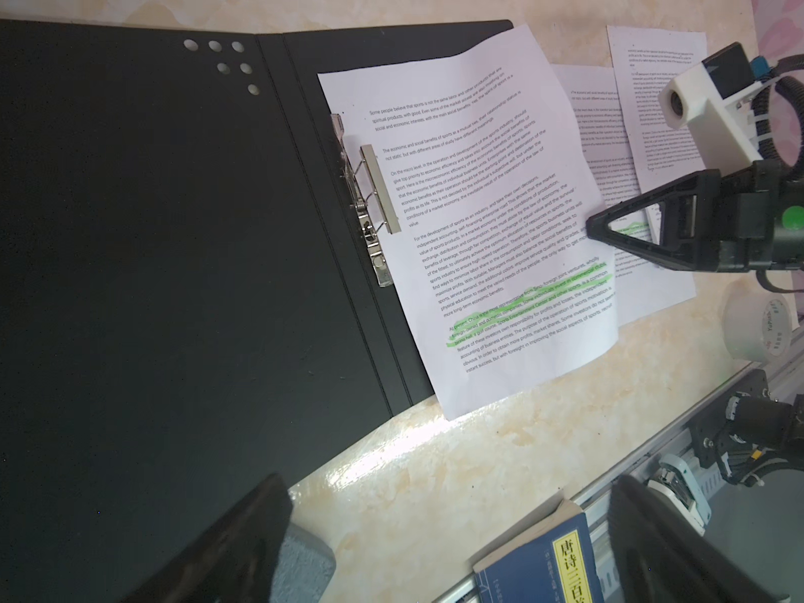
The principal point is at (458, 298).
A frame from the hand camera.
Q: Can you work out the 3D position of the yellow label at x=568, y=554 relative to the camera? Please use x right, y down, z forward and give the numbers in inches.
A: (5.0, 9.7, 13.9)
